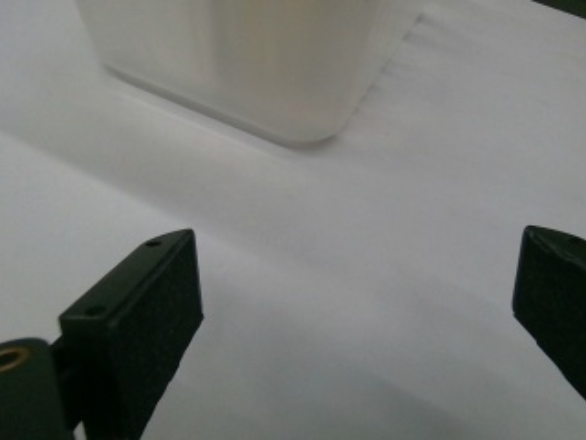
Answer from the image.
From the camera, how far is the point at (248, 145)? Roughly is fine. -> 7 inches
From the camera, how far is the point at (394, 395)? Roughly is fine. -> 5 inches
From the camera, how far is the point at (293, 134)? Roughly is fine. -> 7 inches
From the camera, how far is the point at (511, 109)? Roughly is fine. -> 9 inches
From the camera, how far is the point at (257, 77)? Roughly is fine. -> 6 inches
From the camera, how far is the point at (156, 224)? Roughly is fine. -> 6 inches
